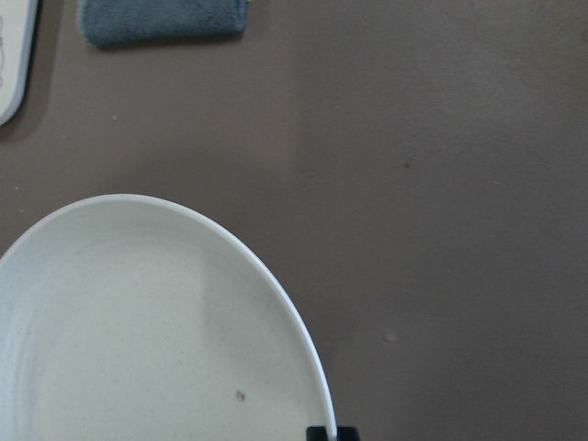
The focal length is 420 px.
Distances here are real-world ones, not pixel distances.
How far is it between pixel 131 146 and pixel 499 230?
23.3 centimetres

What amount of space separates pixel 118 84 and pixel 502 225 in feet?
0.86

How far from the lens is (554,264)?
0.682 feet

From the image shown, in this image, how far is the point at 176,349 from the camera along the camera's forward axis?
20.5cm

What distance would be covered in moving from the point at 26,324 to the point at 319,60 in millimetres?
222

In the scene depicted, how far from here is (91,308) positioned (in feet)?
0.73

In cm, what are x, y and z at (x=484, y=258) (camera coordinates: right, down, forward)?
(9.7, 2.0, 21.7)

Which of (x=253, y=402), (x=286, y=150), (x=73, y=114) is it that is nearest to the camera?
(x=253, y=402)

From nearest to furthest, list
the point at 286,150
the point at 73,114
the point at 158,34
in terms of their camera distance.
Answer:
the point at 286,150 → the point at 158,34 → the point at 73,114

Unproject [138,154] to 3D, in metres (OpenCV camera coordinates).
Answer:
(-0.105, -0.043, 0.286)

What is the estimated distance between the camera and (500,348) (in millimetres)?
210

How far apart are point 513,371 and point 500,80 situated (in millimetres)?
149

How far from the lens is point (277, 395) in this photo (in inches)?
7.51

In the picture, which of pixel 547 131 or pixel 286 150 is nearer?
pixel 547 131

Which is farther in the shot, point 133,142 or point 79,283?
point 133,142

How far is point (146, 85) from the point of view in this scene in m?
0.29

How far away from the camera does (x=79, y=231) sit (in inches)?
8.32

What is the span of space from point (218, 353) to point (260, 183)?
104mm

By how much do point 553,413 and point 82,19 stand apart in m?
0.37

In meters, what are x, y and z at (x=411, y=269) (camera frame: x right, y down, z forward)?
(0.062, 0.027, 0.227)

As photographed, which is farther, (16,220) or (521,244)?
(16,220)

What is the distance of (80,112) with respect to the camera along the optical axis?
0.30m

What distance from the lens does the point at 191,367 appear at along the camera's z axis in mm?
203
